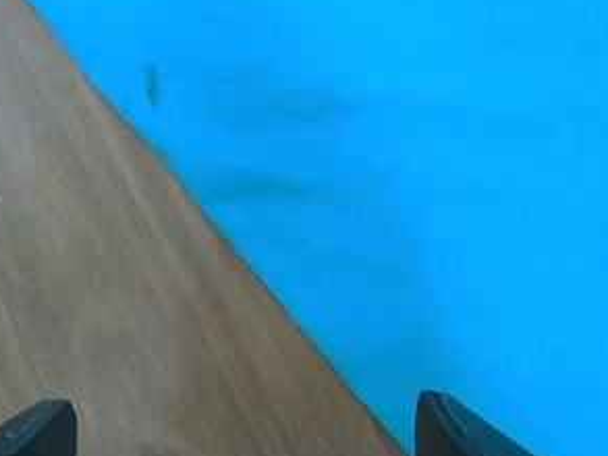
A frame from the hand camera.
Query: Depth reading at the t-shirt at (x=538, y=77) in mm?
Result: 208
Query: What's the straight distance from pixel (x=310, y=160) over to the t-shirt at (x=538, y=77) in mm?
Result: 59
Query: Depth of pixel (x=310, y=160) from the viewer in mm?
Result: 208
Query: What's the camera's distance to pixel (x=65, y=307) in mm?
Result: 208
